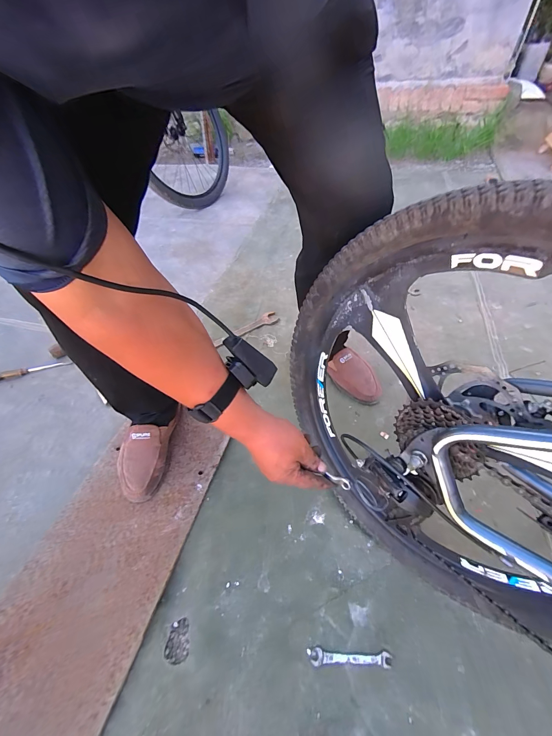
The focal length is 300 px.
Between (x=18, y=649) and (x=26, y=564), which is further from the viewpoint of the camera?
(x=26, y=564)

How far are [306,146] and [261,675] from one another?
74.7cm

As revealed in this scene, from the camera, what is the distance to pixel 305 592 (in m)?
0.50

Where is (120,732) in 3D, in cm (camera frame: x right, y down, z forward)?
(-20.5, 48.1, 40.2)

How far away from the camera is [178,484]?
23.57 inches

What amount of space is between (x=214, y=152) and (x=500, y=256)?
2241 mm

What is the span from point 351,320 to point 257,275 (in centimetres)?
76.9

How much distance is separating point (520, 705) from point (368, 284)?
23.38 inches

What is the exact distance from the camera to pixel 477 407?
0.40m

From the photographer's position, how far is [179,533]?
55.3 cm

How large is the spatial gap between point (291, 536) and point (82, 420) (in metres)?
0.56

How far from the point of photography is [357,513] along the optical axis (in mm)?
541

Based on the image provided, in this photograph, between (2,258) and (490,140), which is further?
(490,140)

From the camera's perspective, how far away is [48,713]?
412 mm

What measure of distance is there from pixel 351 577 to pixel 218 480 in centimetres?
29.5

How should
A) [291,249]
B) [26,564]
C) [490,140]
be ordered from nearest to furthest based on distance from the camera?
[26,564] < [291,249] < [490,140]

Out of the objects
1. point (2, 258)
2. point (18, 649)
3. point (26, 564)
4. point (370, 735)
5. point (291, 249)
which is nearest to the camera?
point (2, 258)

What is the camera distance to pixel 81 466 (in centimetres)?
65.9

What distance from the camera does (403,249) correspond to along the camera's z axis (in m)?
0.35

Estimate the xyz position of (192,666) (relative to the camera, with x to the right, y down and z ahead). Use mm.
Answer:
(-122, 435, 444)

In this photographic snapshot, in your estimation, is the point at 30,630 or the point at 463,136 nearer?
the point at 30,630

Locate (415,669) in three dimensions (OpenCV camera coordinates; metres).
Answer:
(0.198, 0.429, 0.433)

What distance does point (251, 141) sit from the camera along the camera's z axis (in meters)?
2.20
